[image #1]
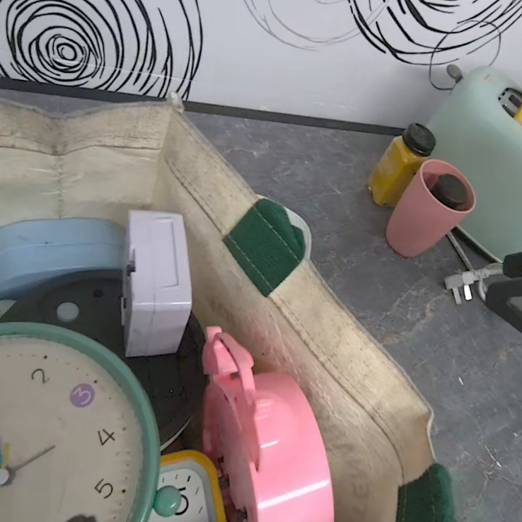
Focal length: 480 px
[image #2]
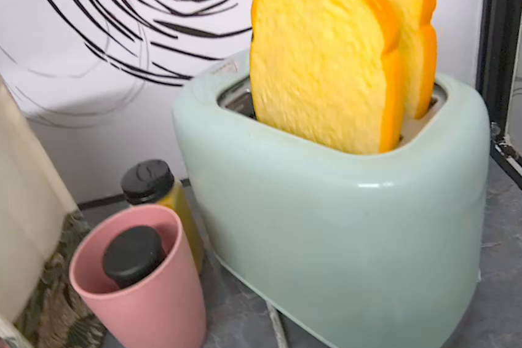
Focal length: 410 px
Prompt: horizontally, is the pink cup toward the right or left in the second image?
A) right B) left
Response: B)

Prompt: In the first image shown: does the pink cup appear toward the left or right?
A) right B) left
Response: A)

